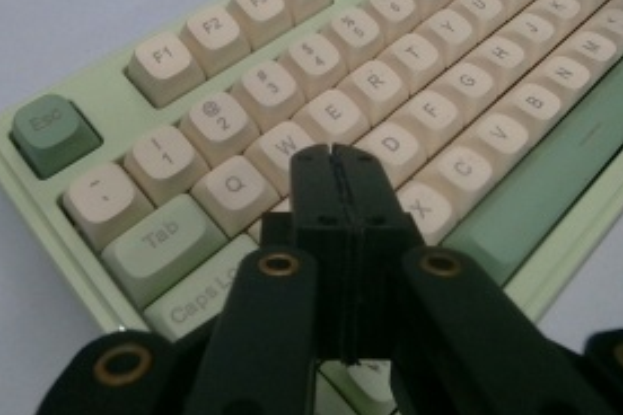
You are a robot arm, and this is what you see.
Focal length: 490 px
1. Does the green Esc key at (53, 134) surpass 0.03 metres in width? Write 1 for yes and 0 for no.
0
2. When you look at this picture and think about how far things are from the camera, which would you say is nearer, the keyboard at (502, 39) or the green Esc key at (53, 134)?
the green Esc key
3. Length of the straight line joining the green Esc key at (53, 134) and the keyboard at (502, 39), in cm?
14.6 centimetres
